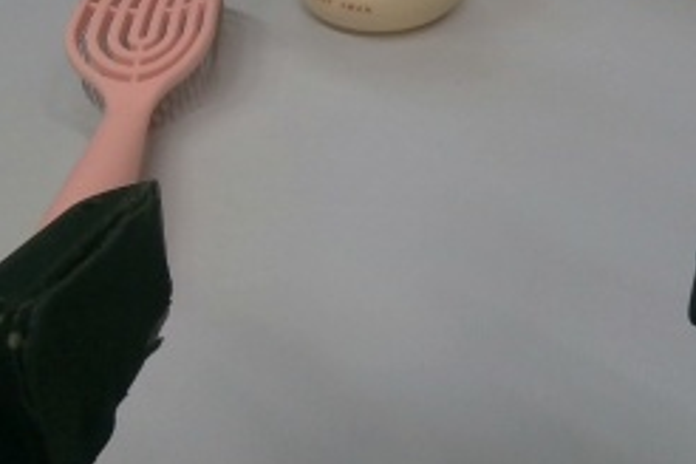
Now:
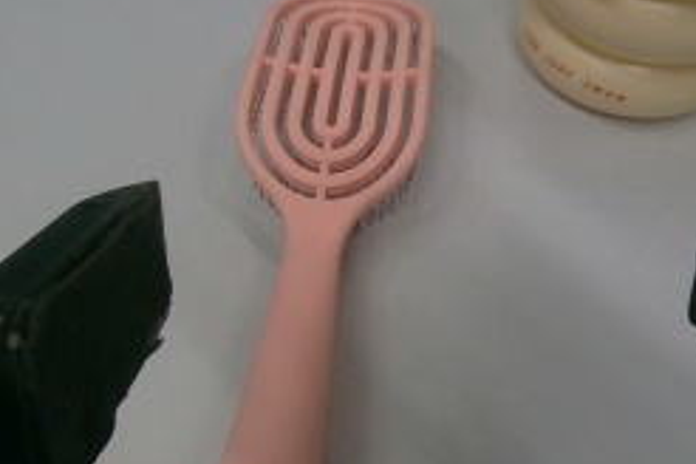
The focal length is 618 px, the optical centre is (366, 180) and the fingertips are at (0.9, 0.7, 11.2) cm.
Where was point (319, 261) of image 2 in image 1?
[132, 116]
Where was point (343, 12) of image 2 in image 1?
out of view
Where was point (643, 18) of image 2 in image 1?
out of view
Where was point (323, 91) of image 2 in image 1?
[137, 20]
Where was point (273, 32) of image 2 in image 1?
out of view
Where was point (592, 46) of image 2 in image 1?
out of view
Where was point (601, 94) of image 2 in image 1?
[354, 11]
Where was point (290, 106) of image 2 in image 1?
[110, 30]
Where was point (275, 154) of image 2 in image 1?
[99, 59]
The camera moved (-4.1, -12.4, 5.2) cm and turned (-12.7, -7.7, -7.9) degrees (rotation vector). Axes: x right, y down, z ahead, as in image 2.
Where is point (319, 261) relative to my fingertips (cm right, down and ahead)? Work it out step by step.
Match in image 1: (132, 116)
Lens distortion: small
With the camera's turn undone = (132, 116) rotated by (12.7, 7.7, 7.9) degrees = (234, -49)
Parallax in y = -49 - 261 = -310 px
Pixels from centre = -49 - 180 = -229 px
Depth = (focal length · move down - pixels from centre · move ahead) / parallax = (618 · (-12.4) - (-229) · 5.2) / (-310) = (-7663.2 - (-1190.8)) / (-310) = -6472.4 / (-310) = 20.9 cm
Right of the camera = (x - centre x) · depth / focal length = (319 - 366) · 20.9 / 618 = -1.6 cm
Down from the camera = (y - centre y) · depth / focal length = (261 - 180) · 20.9 / 618 = 2.7 cm
Offset = (right, down, depth) - fingertips = (-1.6, 2.7, 20.9) - (0.9, 0.7, 11.2) = (-2.5, 2.0, 9.7) cm
Between the fingers? no
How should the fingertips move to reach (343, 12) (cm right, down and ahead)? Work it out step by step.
Match in image 1: out of view, so can't triangulate
Estimated depth ≈ 26.7 cm
Right of the camera = (x - centre x) · depth / focal length = (343 - 366) · 26.7 / 618 = -1.0 cm
Down from the camera = (y - centre y) · depth / focal length = (12 - 180) · 26.7 / 618 = -7.3 cm
Offset = (right, down, depth) - fingertips = (-1.0, -7.3, 26.7) - (0.9, 0.7, 11.2) = (-1.9, -8.0, 15.5) cm
Between the fingers? no
